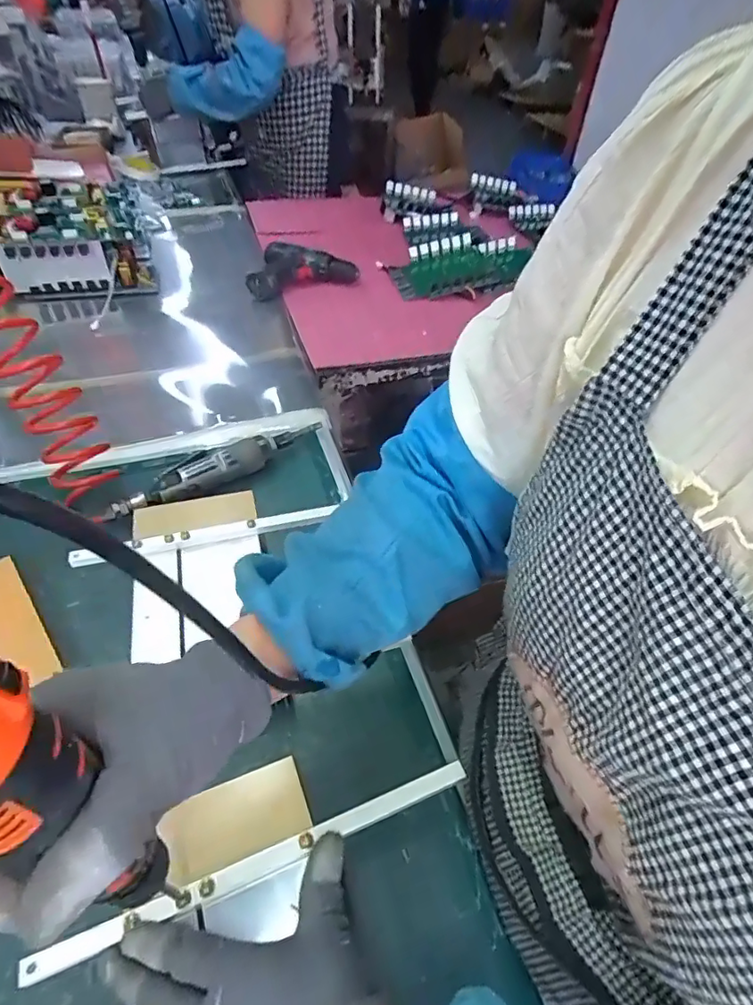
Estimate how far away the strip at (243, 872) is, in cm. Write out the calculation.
Edges: (19, 977), (464, 773)
Real size parallel to the image plane ≈ 31.8 cm
Size in pixels = √((464 − 19)² + (977 − 773)²) = 490 px
Focal length ≈ 530 px
Depth = focal length × real size ÷ size in pixels = 530 × 31.8 ÷ 490 = 34.4 cm
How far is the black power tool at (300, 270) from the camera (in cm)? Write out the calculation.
Edges: (246, 285), (354, 263)
Real size parallel to the image plane ≈ 21.6 cm
Size in pixels = √((354 − 246)² + (285 − 263)²) = 110 px
Depth = focal length × real size ÷ size in pixels = 530 × 21.6 ÷ 110 = 104.1 cm
